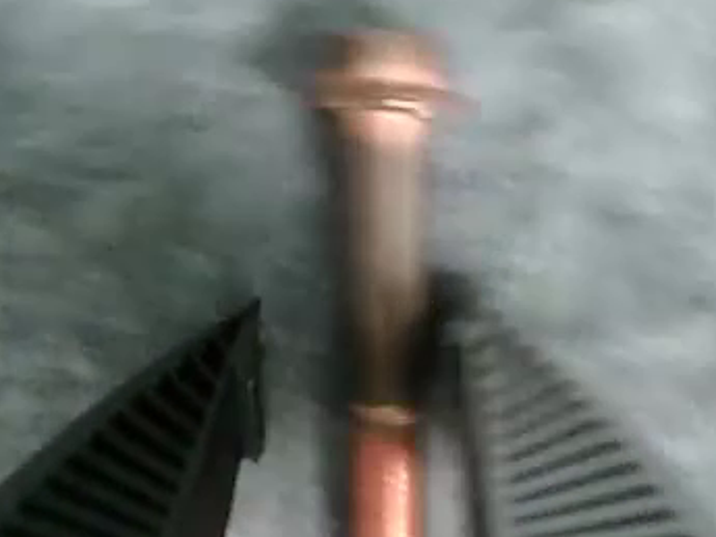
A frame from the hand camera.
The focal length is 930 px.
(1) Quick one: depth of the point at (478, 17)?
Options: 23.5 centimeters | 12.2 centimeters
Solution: 12.2 centimeters
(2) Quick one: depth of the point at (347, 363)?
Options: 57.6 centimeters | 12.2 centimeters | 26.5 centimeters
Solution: 12.2 centimeters
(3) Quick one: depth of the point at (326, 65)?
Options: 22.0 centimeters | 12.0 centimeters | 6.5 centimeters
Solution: 12.0 centimeters
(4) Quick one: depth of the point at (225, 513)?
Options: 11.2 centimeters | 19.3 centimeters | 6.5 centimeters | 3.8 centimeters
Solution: 11.2 centimeters
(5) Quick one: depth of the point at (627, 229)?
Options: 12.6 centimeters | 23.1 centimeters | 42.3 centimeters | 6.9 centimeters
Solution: 12.6 centimeters
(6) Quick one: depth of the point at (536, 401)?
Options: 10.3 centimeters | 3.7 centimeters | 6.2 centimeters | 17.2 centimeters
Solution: 10.3 centimeters
